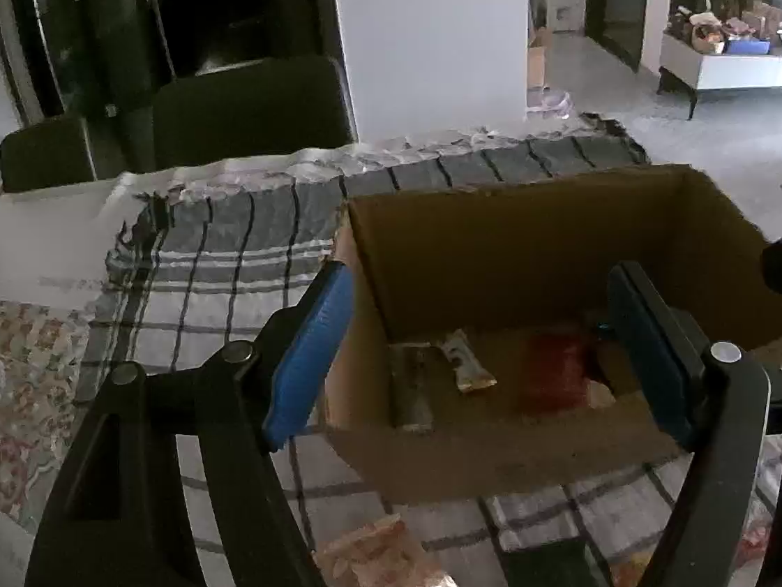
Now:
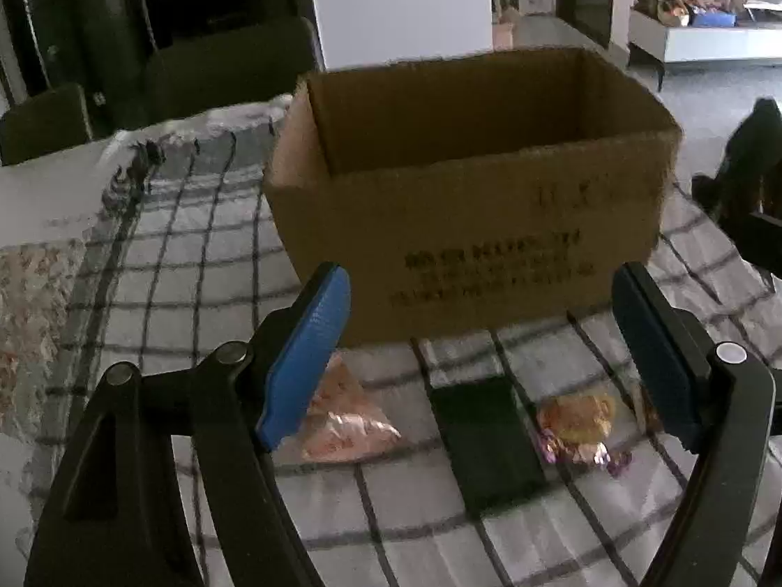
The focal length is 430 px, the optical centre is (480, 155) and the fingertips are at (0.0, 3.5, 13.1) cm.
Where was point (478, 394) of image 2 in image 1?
[552, 557]
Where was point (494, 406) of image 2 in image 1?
[566, 566]
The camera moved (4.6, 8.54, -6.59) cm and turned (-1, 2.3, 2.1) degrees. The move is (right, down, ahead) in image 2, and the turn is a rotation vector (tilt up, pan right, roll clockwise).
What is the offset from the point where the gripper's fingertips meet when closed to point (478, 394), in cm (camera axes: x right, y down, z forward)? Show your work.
In image 1: (552, 557)
Lens distortion: too large to triangulate
Depth ≈ 24.0 cm
Right of the camera ≈ -0.1 cm
Down from the camera ≈ 15.0 cm
Offset = (right, down, depth) − fingertips = (-0.1, 15.0, 24.0) − (0.0, 3.5, 13.1) = (-0.1, 11.5, 10.9) cm
Would the fingertips close on that exact spot? no
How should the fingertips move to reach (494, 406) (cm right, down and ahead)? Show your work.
In image 1: (566, 566)
Lens distortion: too large to triangulate
Depth ≈ 23.4 cm
Right of the camera ≈ 0.9 cm
Down from the camera ≈ 15.5 cm
Offset = (right, down, depth) − fingertips = (0.9, 15.5, 23.4) − (0.0, 3.5, 13.1) = (0.9, 12.0, 10.3) cm
Would the fingertips close on that exact spot? no
